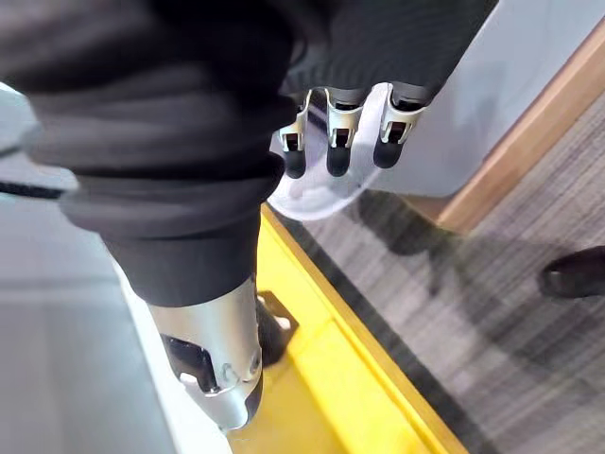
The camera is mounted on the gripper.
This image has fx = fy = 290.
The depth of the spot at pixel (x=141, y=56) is 4 centimetres.
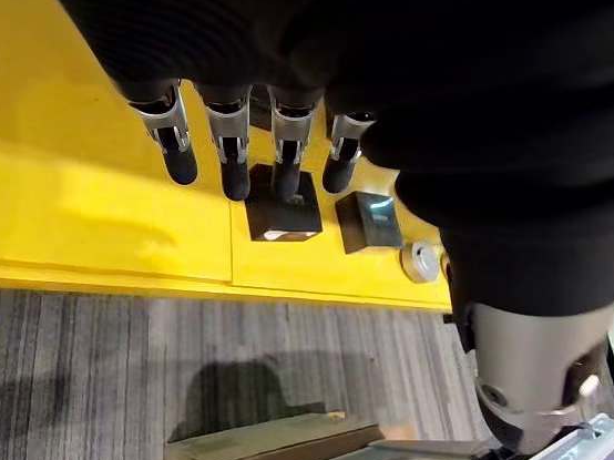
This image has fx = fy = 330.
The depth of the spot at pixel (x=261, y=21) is 6 centimetres.
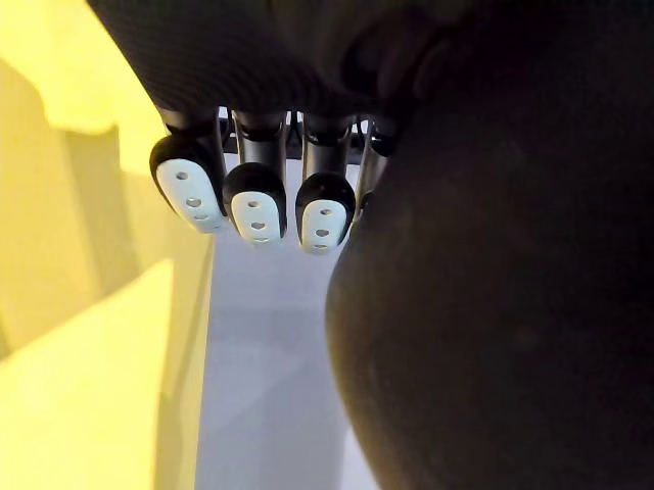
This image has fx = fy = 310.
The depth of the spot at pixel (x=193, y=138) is 9 centimetres.
